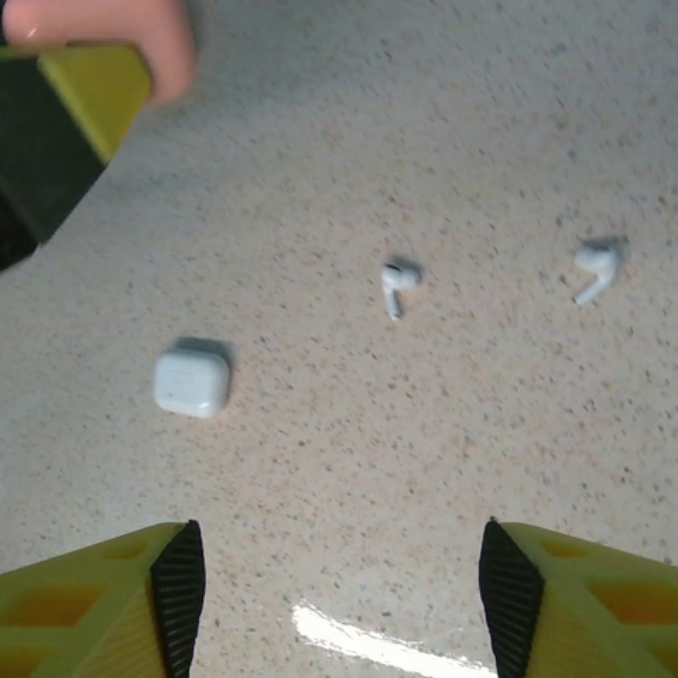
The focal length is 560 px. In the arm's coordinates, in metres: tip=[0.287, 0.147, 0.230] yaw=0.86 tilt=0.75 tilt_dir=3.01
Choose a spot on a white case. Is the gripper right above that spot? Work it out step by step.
White case: pixel (192, 382)
Where the gripper would land: (532, 463)
Offset right in the image ≈ -0.210 m
Offset up in the image ≈ 0.051 m
Image right, in the arm's axes = (cos(yaw), sin(yaw)) = (cos(0.86), sin(0.86)) = (0.652, 0.758)
Image up, in the arm's axes = (-sin(yaw), cos(yaw)) = (-0.758, 0.652)
Move = offset right × image right + offset up × image up = -0.210 × (0.652, 0.758) + 0.051 × (-0.758, 0.652) = (-0.176, -0.126) m
New position = tip + move = (0.287, 0.147) + (-0.176, -0.126) = (0.111, 0.021) m
Length of the move = √((-0.176)² + (-0.126)²) = 0.216 m
Lined up (within 0.02 m)? 0.216 ≥ 0.02, so no
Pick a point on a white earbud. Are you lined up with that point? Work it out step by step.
White earbud: pixel (397, 287)
Where the gripper would land: (532, 463)
Offset right in the image ≈ -0.068 m
Offset up in the image ≈ 0.100 m
Image right, in the arm's axes = (cos(yaw), sin(yaw)) = (cos(0.86), sin(0.86)) = (0.652, 0.758)
Image up, in the arm's axes = (-sin(yaw), cos(yaw)) = (-0.758, 0.652)
Move = offset right × image right + offset up × image up = -0.068 × (0.652, 0.758) + 0.100 × (-0.758, 0.652) = (-0.120, 0.014) m
New position = tip + move = (0.287, 0.147) + (-0.120, 0.014) = (0.167, 0.161) m
Length of the move = √((-0.120)² + 0.014²) = 0.121 m
Lined up (within 0.02 m)? 0.121 ≥ 0.02, so no
